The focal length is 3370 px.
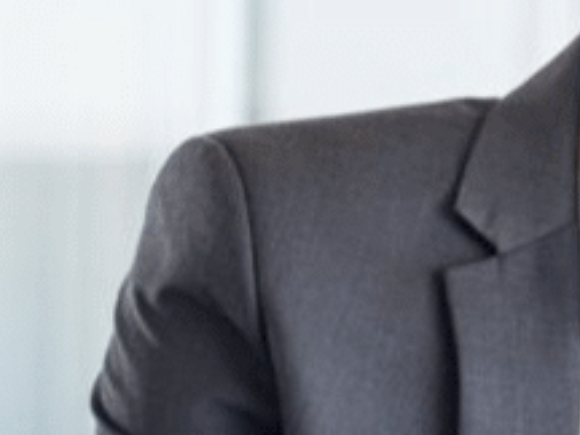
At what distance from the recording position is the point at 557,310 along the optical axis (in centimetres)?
177

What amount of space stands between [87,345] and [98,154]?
0.73 ft

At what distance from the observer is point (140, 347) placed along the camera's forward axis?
1.81 meters

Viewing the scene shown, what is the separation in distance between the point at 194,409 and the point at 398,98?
2.33 metres

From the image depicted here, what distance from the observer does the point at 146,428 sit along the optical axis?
1.79 m

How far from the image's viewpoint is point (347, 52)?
13.2 ft

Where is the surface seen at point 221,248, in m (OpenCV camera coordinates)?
(-0.04, 0.02, 1.78)

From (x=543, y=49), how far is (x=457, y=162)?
2368mm

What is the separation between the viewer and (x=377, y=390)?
5.76ft

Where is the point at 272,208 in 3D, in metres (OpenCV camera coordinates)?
(-0.01, 0.00, 1.79)

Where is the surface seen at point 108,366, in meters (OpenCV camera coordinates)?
(-0.10, 0.08, 1.87)

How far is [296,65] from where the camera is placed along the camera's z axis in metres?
3.98

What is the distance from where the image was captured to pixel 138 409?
70.7 inches

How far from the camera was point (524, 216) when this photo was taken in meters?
1.81

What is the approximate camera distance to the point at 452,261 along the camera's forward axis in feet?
5.88
